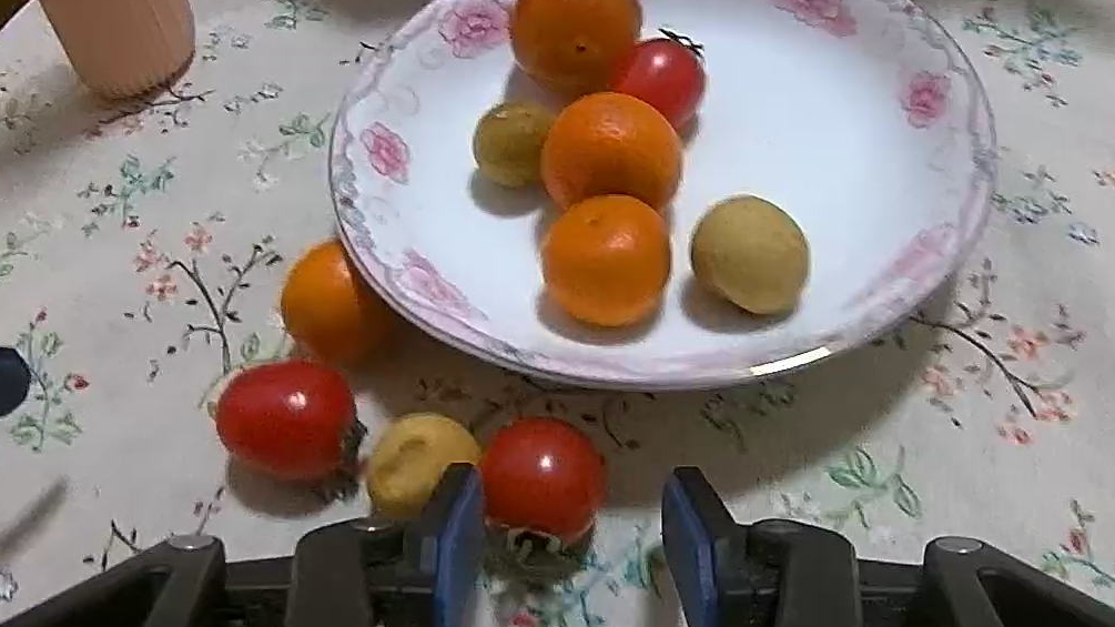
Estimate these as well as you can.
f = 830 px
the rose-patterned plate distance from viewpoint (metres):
0.240
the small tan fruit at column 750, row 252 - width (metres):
0.029
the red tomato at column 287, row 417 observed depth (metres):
0.182
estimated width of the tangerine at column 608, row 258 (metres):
0.031
